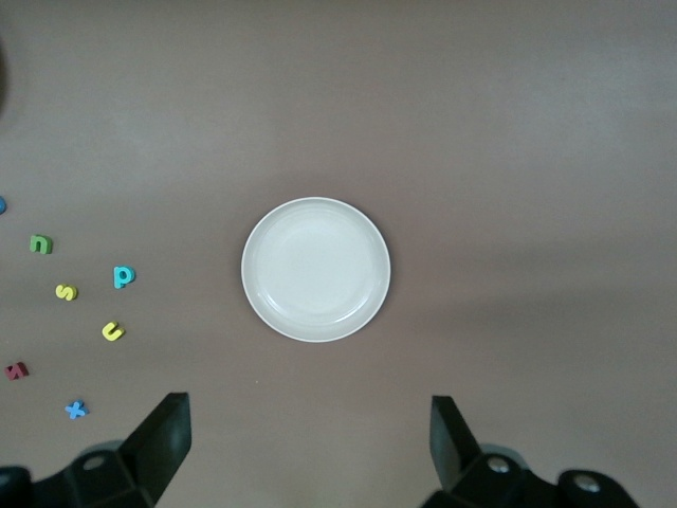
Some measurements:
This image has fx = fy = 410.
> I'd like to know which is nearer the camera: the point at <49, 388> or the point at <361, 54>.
point at <361, 54>
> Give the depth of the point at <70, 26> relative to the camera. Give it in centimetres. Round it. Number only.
52
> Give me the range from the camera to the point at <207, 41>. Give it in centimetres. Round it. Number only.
52
